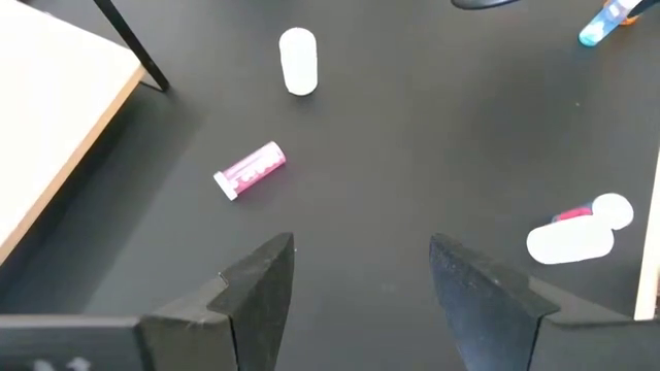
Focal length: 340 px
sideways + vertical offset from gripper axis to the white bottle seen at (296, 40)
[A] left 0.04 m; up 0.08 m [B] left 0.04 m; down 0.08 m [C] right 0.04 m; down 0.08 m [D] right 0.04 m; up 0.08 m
A
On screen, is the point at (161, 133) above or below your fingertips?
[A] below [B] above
B
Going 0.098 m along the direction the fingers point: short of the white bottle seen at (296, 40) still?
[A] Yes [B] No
A
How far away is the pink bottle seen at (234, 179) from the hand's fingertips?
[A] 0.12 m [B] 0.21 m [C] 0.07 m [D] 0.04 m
B
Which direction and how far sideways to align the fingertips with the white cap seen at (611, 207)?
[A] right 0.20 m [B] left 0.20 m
A
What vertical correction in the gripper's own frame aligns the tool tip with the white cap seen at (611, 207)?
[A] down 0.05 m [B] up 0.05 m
A
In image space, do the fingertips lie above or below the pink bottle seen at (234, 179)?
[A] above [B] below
B
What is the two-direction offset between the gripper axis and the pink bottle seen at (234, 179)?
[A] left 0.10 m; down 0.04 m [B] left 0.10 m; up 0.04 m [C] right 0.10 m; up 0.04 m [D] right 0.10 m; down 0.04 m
A
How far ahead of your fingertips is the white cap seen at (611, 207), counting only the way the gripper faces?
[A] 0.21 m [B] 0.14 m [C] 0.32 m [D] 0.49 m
B
